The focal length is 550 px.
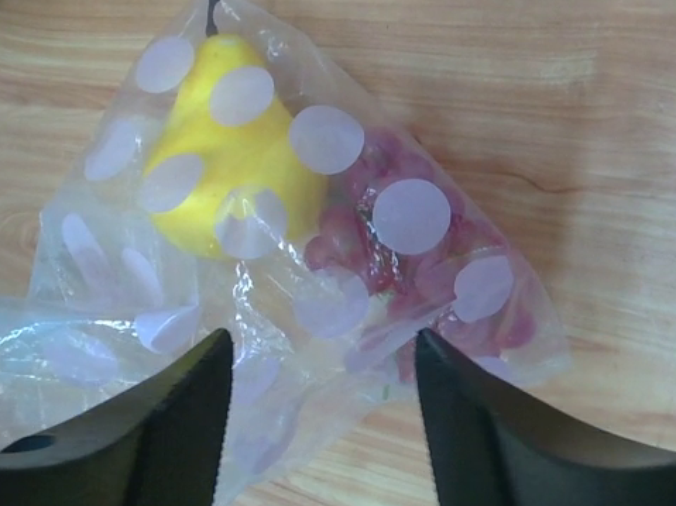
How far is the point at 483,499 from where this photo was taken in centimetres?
8.6

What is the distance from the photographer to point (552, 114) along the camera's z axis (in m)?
0.22

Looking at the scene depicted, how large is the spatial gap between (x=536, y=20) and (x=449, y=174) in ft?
0.22

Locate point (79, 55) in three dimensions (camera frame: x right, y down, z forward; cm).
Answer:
(-14.2, -10.9, 29.8)

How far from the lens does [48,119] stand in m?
0.32

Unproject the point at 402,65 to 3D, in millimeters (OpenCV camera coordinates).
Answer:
(28, -80, 234)

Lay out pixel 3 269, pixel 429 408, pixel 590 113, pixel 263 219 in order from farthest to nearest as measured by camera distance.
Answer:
pixel 3 269 > pixel 590 113 > pixel 263 219 > pixel 429 408

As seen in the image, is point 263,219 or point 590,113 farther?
point 590,113

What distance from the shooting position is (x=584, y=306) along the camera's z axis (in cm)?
22.4

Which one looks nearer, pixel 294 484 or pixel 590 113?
pixel 590 113

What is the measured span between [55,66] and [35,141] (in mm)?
47

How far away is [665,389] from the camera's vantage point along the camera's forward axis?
217 mm

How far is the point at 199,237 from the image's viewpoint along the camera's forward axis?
0.18 metres

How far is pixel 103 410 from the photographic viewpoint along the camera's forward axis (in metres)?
0.09

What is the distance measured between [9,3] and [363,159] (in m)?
0.26

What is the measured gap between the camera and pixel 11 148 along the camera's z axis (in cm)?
33.0

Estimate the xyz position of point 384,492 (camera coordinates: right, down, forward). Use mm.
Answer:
(24, 122, 274)

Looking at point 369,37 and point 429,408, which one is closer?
point 429,408

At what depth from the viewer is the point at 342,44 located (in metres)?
0.24

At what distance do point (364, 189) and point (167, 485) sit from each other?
12.3cm

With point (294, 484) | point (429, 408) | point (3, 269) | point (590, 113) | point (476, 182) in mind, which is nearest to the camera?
point (429, 408)

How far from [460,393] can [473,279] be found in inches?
3.42
